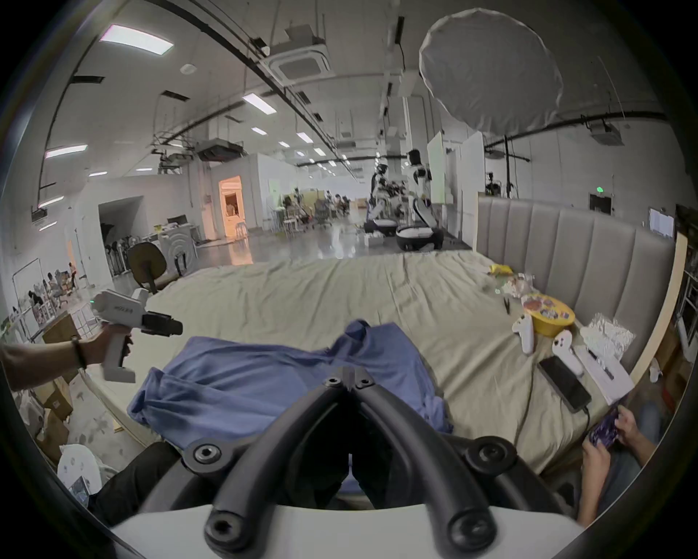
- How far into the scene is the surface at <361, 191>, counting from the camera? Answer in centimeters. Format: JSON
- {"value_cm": 716.5}
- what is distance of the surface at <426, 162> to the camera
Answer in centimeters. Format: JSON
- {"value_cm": 507.5}
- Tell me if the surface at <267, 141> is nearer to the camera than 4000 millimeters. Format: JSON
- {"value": false}
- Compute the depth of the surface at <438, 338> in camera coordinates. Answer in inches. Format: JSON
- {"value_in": 18.8}
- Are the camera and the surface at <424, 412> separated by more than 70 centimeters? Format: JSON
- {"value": false}
